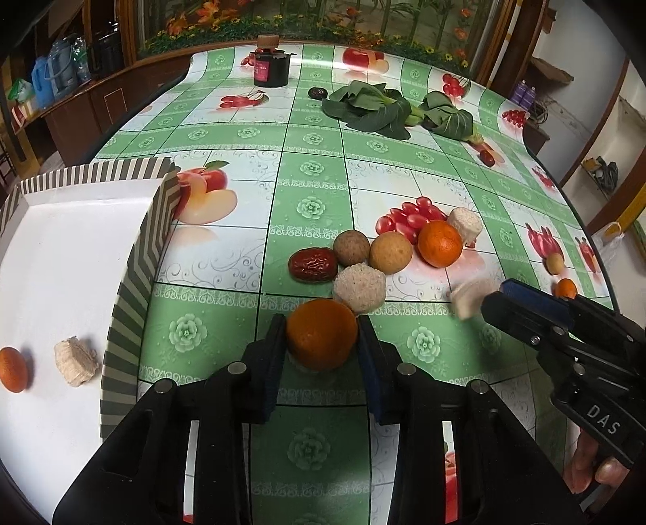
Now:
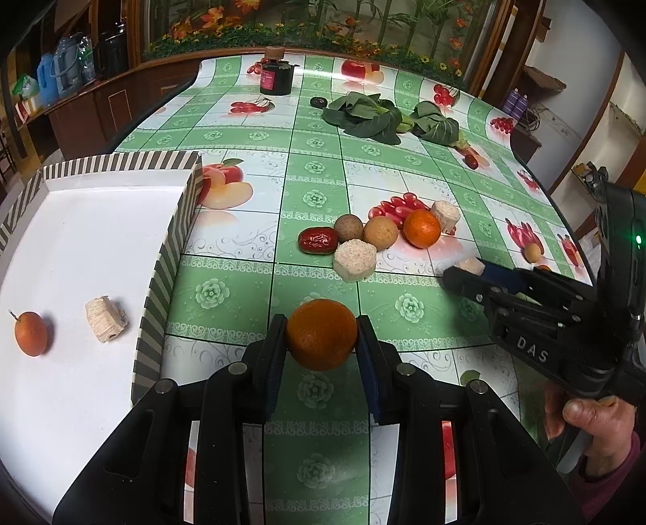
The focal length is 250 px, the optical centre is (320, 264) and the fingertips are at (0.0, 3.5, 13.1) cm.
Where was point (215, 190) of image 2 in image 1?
[195, 200]
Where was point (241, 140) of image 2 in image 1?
[228, 139]
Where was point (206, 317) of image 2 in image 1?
[181, 362]
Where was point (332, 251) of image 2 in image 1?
[331, 279]
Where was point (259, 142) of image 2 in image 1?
[249, 140]
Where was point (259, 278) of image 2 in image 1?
[242, 314]
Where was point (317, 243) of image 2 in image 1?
[311, 271]
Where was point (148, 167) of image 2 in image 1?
[119, 177]
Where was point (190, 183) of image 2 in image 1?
[159, 197]
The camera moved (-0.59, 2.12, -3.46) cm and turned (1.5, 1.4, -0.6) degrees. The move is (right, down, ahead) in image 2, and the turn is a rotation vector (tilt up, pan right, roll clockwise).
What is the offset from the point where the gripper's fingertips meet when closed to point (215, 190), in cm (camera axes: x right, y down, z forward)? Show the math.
Same point in image 1: (195, 200)
Lens distortion: too large to triangulate
Depth ≈ 20.3 cm
Right of the camera ≈ -9.4 cm
Down from the camera ≈ -6.6 cm
From the fingertips = (right, down, depth) − fingertips = (-9.4, -6.6, 20.3) − (0.0, 3.5, 13.1) = (-9.4, -10.1, 7.2) cm
Between the fingers? no
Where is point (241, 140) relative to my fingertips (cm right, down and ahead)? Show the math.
Same point in image 1: (228, 139)
Lens distortion: too large to triangulate
Depth ≈ 25.5 cm
Right of the camera ≈ -9.2 cm
Down from the camera ≈ -14.4 cm
From the fingertips = (right, down, depth) − fingertips = (-9.2, -14.4, 25.5) − (0.0, 3.5, 13.1) = (-9.2, -17.9, 12.4) cm
Between the fingers? no
